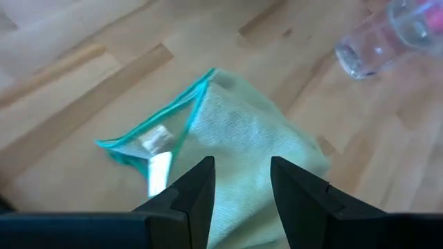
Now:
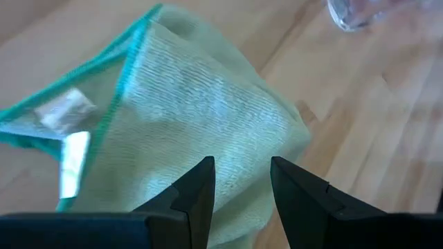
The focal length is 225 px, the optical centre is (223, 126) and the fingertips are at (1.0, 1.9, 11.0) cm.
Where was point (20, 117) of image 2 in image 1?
[131, 142]
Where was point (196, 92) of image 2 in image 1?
[238, 127]
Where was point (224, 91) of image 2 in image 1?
[258, 126]
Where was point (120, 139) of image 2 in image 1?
[187, 158]
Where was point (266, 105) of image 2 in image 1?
[289, 136]
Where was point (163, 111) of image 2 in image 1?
[217, 140]
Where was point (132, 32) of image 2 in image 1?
[195, 87]
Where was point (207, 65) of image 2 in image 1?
[246, 109]
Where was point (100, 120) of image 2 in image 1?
[174, 145]
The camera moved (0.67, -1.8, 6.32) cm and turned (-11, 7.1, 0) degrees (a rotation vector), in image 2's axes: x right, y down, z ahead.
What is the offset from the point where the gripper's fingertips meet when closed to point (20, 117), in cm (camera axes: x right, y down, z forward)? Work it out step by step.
Match in image 1: (131, 142)
Lens distortion: small
With the camera's turn undone = (131, 142) rotated by (11, -7.1, 0) degrees = (96, 98)
Disparity in x = 96 - 20 = 76 px
Pixels from centre = 96 - 223 = -127 px
Depth = (focal length * move right - pixels from centre * move ahead) / disparity = (225 * 0.67 - (-127) * 6.32) / 76 = (150.75 - (-802.64)) / 76 = 953.39 / 76 = 12.5 cm
Right of the camera = (x - centre x) * depth / focal length = (20 - 223) * 12.5 / 225 = -11.3 cm
Down from the camera = (y - centre y) * depth / focal length = (117 - 126) * 12.5 / 225 = -0.5 cm
Offset = (right, down, depth) - fingertips = (-11.3, -0.5, 12.5) - (1.0, 1.9, 11.0) = (-12.3, -2.4, 1.5) cm
Would the fingertips close on that exact spot? no
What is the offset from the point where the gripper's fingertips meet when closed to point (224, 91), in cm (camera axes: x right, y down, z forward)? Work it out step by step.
Match in image 1: (258, 126)
Lens distortion: small
With the camera's turn undone = (258, 126) rotated by (11, -7.1, 0) degrees = (230, 82)
Disparity in y = 82 - 91 = -9 px, too small to triangulate
Estimated depth ≈ 15.5 cm
Right of the camera = (x - centre x) * depth / focal length = (224 - 223) * 15.5 / 225 = 0.1 cm
Down from the camera = (y - centre y) * depth / focal length = (91 - 126) * 15.5 / 225 = -2.4 cm
Offset = (right, down, depth) - fingertips = (0.1, -2.4, 15.5) - (1.0, 1.9, 11.0) = (-0.9, -4.3, 4.5) cm
Would the fingertips close on that exact spot? no
